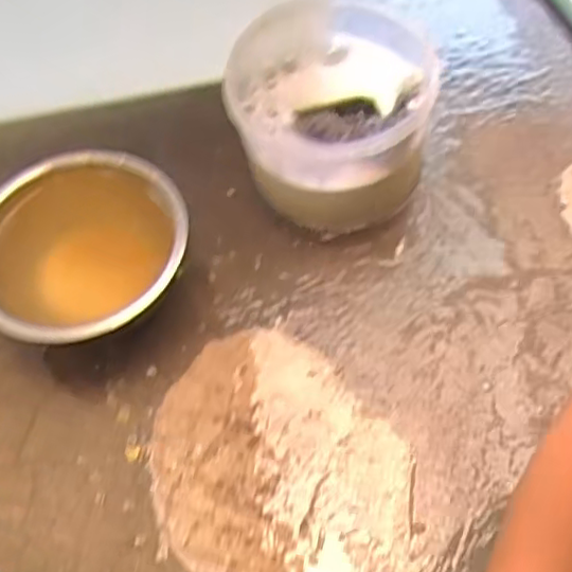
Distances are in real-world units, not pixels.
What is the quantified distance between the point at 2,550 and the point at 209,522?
0.499ft

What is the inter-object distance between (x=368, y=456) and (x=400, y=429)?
34mm

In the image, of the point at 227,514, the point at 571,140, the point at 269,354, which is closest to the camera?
the point at 227,514

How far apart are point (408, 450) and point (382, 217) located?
21.2cm

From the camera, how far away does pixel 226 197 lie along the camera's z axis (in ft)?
2.161

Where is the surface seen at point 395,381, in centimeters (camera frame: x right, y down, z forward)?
(9.0, 7.9, 56.6)

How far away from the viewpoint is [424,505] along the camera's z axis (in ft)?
1.701

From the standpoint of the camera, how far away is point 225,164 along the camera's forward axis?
0.665 m

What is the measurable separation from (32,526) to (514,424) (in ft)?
1.245

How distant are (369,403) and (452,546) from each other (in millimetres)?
127

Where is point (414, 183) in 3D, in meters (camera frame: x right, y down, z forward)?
(0.121, -0.096, 0.655)

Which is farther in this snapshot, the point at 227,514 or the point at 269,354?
the point at 269,354

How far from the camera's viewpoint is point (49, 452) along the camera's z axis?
0.567 meters

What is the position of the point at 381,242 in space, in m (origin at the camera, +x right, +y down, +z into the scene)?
(0.086, -0.039, 0.620)

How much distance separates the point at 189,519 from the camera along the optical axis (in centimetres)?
53.1

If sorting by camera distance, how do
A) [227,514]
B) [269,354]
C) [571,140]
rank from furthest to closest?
[571,140]
[269,354]
[227,514]

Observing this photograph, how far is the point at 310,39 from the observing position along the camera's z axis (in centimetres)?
62.8

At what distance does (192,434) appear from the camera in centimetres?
56.3

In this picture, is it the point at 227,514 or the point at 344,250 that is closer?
the point at 227,514

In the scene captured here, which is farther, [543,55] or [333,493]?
[543,55]

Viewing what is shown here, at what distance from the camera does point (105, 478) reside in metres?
0.549

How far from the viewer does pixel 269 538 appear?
51.9cm

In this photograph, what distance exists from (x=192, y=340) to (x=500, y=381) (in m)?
0.261
